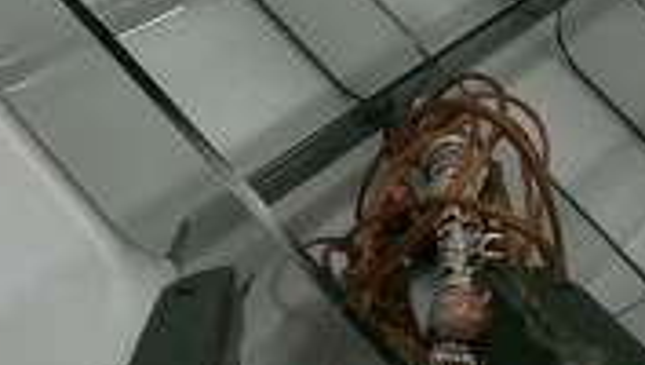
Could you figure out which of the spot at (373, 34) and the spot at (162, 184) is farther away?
The spot at (373, 34) is further.
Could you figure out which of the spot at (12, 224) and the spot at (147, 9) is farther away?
The spot at (147, 9) is further.
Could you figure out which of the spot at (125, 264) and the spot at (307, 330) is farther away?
The spot at (125, 264) is further.
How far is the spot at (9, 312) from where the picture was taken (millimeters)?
Looks like 131mm.
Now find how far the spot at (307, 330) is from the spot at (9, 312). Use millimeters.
About 56mm apart.
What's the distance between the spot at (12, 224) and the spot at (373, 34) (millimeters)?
~79mm
